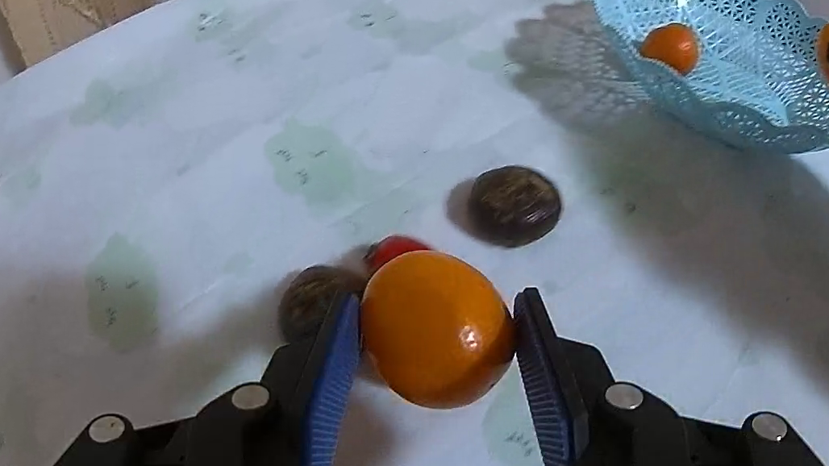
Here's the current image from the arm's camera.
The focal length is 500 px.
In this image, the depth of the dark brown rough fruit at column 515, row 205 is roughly twenty-one centimetres.
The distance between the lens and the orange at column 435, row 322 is eleven centimetres.
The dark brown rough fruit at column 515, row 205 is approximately four centimetres in width.
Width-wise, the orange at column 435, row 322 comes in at four centimetres.
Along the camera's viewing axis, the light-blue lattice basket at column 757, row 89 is thirty-one centimetres out.
